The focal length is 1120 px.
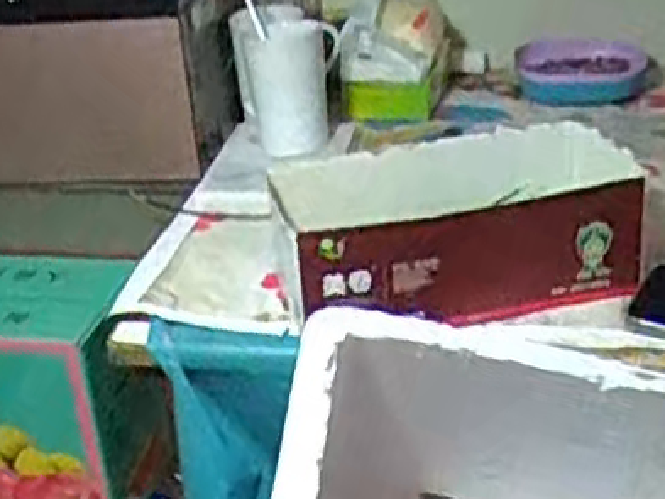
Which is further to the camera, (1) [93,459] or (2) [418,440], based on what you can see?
(1) [93,459]

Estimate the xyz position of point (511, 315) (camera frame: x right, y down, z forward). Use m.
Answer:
(0.128, 0.047, 0.808)

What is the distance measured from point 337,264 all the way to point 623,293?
0.688ft

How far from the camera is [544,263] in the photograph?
0.790 metres

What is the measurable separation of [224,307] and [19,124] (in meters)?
0.326

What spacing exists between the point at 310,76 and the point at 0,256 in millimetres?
359

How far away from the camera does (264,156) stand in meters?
1.093

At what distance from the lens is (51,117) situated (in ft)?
3.348

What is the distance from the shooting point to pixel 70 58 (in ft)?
3.183

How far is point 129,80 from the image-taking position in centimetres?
97.2

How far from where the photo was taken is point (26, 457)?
1034 millimetres

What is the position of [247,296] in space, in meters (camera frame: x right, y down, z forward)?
(-0.065, 0.037, 0.862)

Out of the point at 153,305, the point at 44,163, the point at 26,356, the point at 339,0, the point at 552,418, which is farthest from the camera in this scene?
the point at 339,0

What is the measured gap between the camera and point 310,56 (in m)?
1.052

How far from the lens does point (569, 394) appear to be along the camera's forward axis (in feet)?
2.315

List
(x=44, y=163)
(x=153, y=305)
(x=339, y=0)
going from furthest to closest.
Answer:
1. (x=339, y=0)
2. (x=44, y=163)
3. (x=153, y=305)

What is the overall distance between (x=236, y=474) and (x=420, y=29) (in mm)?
474

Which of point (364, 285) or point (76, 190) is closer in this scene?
point (364, 285)

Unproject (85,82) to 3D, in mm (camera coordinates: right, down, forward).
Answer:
(-219, -149, 982)

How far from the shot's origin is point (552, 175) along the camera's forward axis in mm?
884

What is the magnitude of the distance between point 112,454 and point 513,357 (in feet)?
1.645

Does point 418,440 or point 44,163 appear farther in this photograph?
point 44,163

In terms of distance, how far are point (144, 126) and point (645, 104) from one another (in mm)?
518
